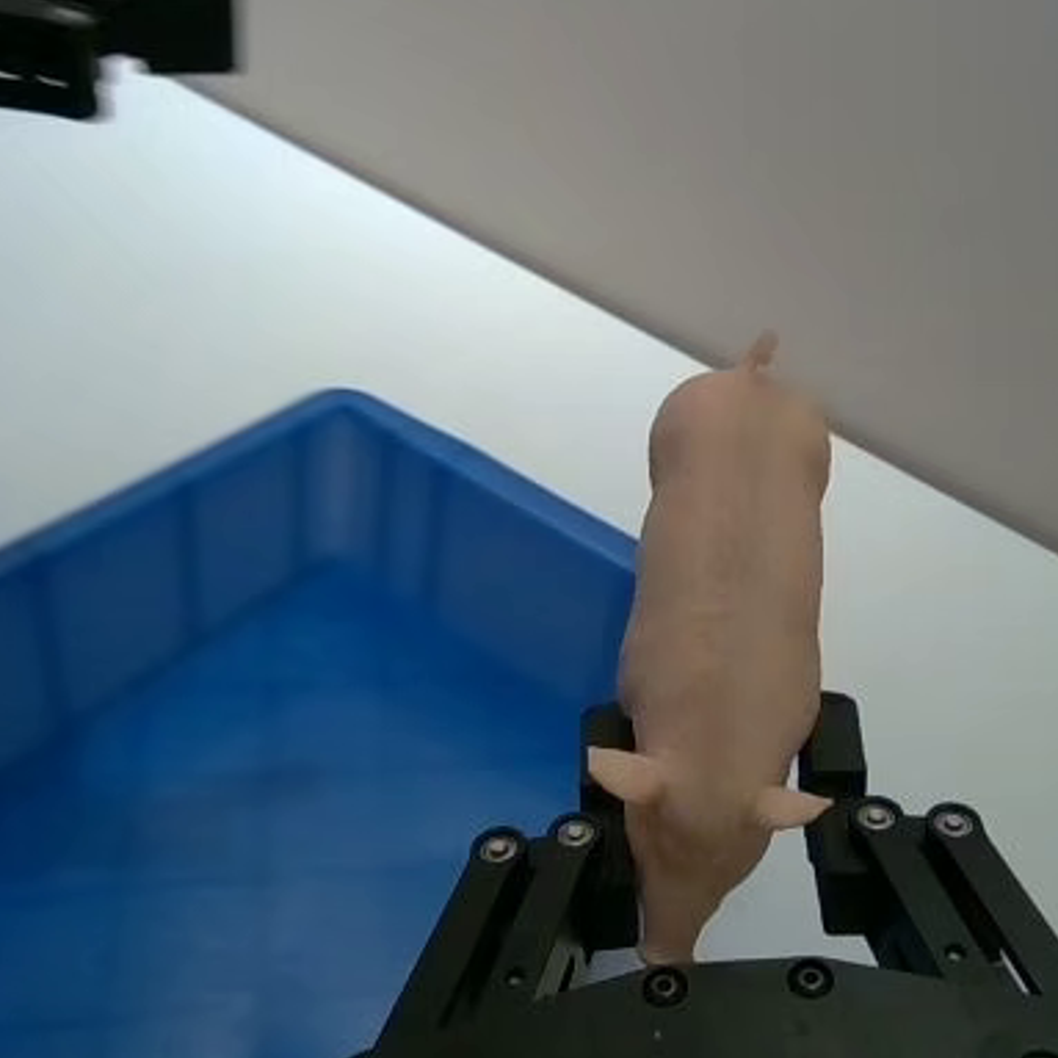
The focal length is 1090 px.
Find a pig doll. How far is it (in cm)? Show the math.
Location: (719, 680)
Edge pixels: (623, 648), (819, 650)
Size in pixels = √((819 - 623)² + (650 - 648)²) = 196 px
Actual size ≈ 3.0 cm
Depth = focal length × actual size / size in pixels = 1090 × 3.0 / 196 = 16.7 cm
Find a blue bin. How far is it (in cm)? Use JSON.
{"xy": [158, 777], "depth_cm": 31.5}
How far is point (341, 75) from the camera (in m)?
0.653
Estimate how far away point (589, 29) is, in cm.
55.5
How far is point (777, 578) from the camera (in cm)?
16.6
